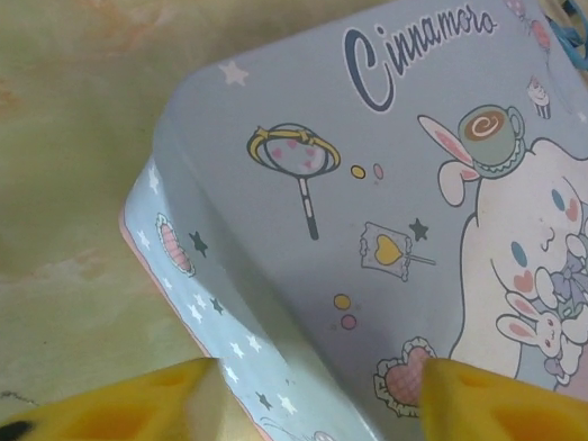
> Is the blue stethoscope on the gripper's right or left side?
right
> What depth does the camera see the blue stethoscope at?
~37.0 centimetres
